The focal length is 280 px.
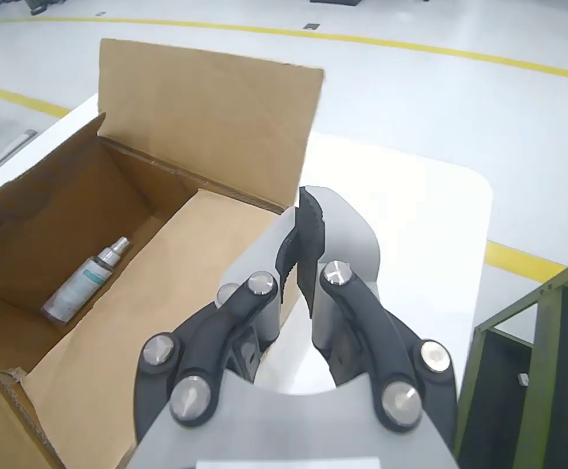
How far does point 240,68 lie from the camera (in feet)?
0.783

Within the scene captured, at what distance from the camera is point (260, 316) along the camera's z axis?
8.3 centimetres

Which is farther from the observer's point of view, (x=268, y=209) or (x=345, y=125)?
(x=345, y=125)

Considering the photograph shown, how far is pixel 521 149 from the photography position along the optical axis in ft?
3.923

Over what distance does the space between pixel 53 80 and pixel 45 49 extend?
3.138 feet

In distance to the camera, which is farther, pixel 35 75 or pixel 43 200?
pixel 35 75

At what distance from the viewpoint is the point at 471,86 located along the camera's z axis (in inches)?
57.88

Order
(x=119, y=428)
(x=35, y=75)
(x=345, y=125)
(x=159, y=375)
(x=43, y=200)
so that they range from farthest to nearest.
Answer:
(x=35, y=75), (x=345, y=125), (x=43, y=200), (x=119, y=428), (x=159, y=375)

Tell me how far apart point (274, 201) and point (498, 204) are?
120.9 centimetres

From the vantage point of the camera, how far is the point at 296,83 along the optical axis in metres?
0.217

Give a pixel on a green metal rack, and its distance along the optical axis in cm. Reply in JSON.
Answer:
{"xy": [552, 309], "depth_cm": 44.6}

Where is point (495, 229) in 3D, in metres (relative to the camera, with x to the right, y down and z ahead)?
(0.811, -0.010, 1.019)

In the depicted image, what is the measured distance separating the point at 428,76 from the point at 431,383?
1.989m

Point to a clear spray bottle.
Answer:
(86, 279)

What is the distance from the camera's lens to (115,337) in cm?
23.1

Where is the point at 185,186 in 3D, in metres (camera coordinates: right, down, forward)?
(-0.118, -0.055, 0.332)

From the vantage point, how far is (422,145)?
1300mm

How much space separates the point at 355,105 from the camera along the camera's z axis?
1.527 m

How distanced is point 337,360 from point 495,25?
2.816m
